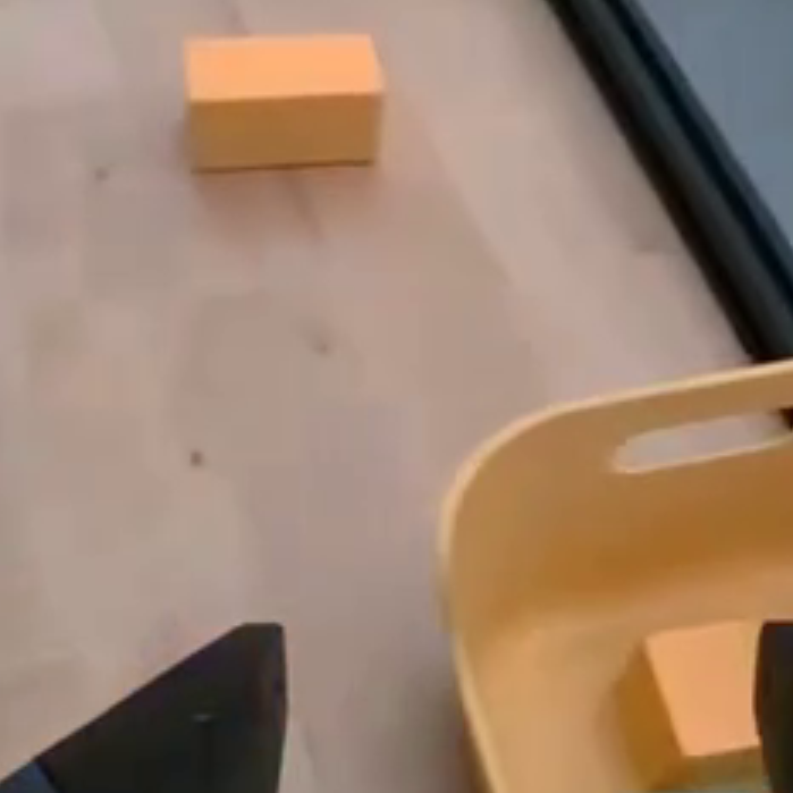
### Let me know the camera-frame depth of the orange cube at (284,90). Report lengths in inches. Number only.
13.2

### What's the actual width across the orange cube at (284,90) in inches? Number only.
1.5

